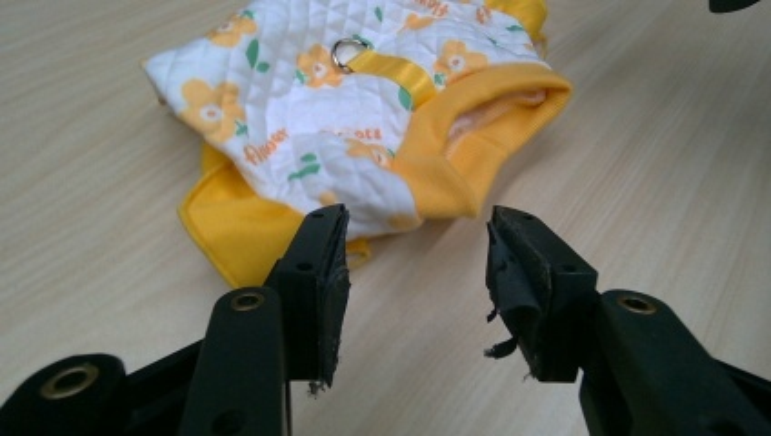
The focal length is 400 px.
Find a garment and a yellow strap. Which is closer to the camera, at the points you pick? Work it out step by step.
Garment: at (324, 137), depth ≈ 16.5 cm
Yellow strap: at (400, 69), depth ≈ 19.6 cm
Comparison: 16.5 < 19.6
Closer to the camera: garment
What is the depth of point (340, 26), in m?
0.216
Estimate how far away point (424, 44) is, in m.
0.202
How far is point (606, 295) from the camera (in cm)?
7.1
